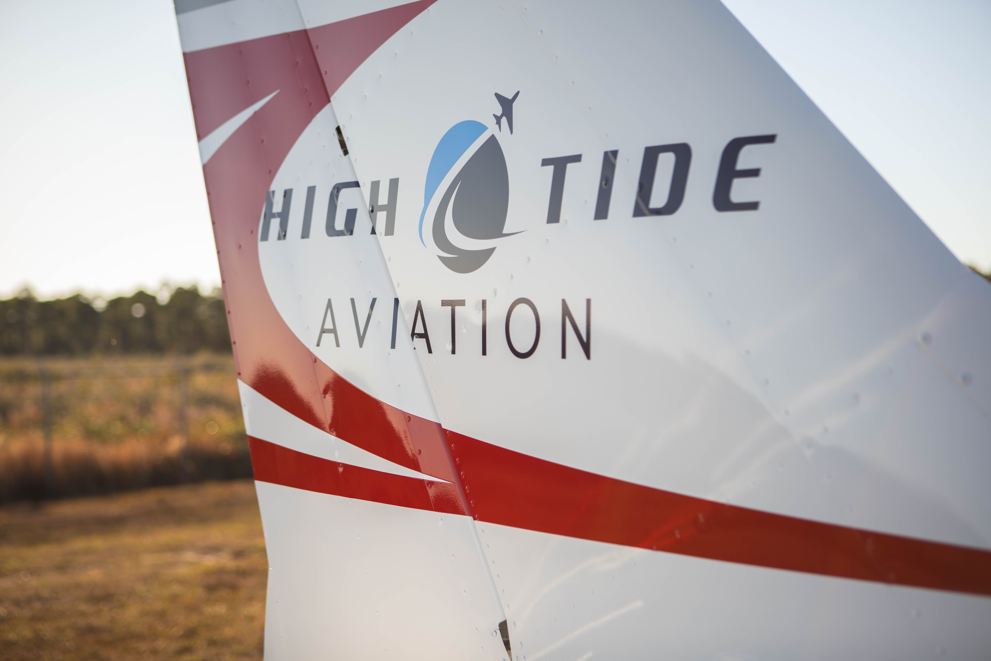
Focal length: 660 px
How much does the blue crescent shape measure along its longest side in meters?
Answer:
0.26 meters.
